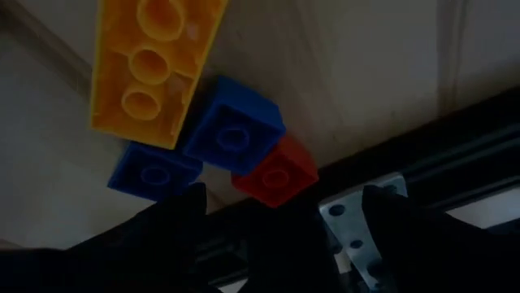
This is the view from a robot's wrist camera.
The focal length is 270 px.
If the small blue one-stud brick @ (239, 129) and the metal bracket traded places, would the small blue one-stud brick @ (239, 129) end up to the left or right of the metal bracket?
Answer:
right
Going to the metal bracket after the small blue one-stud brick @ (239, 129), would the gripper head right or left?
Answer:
right
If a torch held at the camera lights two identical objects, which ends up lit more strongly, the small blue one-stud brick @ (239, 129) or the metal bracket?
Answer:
the small blue one-stud brick
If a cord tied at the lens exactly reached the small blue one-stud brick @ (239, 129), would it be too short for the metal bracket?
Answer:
yes
